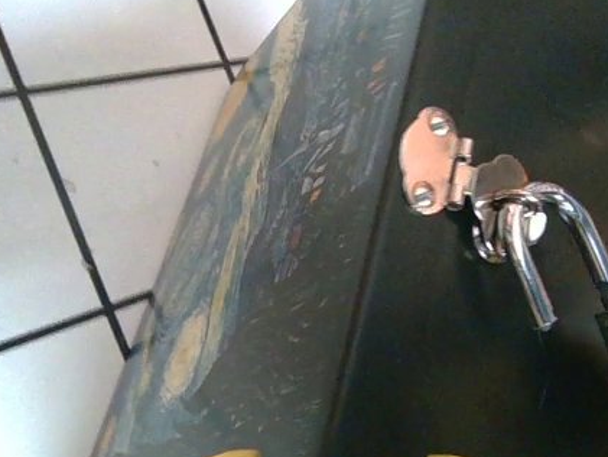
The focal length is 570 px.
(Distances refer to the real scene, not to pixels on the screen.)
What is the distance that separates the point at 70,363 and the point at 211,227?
0.092 m

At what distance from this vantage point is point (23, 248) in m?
0.238

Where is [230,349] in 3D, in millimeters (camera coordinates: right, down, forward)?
(-17, 28, 132)

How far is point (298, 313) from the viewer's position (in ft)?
0.351

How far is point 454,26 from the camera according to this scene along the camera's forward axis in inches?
4.74

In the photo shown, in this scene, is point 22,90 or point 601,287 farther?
point 22,90

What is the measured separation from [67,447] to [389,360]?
0.184 meters

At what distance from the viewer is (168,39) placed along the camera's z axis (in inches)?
11.62

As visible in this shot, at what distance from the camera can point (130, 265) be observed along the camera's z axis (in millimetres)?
256

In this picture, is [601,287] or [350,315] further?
[601,287]

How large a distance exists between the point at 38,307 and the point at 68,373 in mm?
30

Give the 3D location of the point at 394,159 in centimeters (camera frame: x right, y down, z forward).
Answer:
(1.6, -1.2, 10.2)

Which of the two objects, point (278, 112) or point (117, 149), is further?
point (117, 149)

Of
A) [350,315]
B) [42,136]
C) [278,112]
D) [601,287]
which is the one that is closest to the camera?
[350,315]

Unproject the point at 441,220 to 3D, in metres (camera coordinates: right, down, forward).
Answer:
(0.025, -0.001, 0.104)

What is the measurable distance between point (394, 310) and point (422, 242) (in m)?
0.014

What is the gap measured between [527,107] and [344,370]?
7.8cm

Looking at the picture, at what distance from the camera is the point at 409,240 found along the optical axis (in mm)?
99

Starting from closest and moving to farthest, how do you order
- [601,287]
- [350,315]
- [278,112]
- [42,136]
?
1. [350,315]
2. [601,287]
3. [278,112]
4. [42,136]

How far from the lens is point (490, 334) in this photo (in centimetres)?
10.3

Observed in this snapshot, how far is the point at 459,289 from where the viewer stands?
0.336 feet

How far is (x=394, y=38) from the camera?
0.122 meters

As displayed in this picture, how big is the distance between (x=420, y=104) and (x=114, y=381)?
0.188 metres
